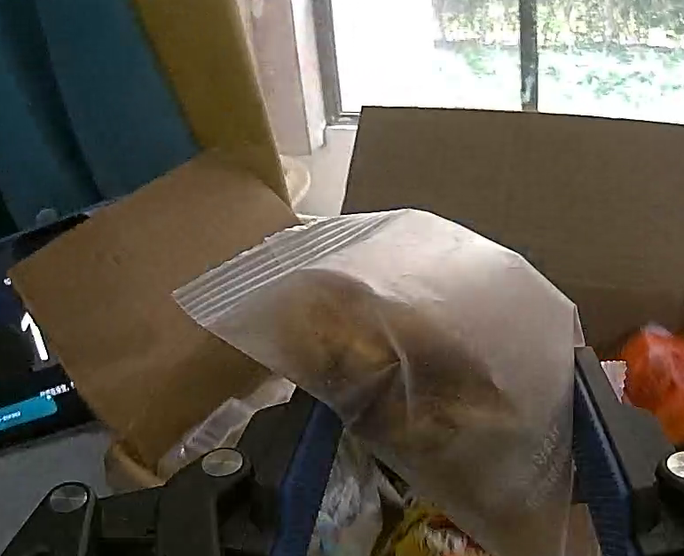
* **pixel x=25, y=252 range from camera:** 43.0 cm
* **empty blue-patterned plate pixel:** Not in this picture
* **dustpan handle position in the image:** Dustpan handle not visible
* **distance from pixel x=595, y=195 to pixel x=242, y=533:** 31.6 cm
